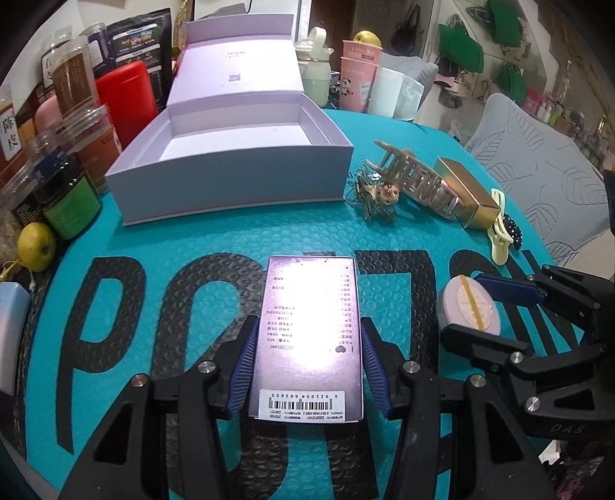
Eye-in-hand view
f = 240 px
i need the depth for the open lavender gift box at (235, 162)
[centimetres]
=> 16.8 centimetres
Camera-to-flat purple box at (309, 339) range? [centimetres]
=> 10.7 centimetres
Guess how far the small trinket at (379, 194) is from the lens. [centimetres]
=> 19.2 centimetres
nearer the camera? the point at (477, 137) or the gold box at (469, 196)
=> the gold box at (469, 196)
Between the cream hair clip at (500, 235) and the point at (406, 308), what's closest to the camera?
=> the point at (406, 308)
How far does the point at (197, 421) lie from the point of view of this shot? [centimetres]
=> 5.1 centimetres
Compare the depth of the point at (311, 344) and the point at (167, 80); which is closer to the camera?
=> the point at (311, 344)
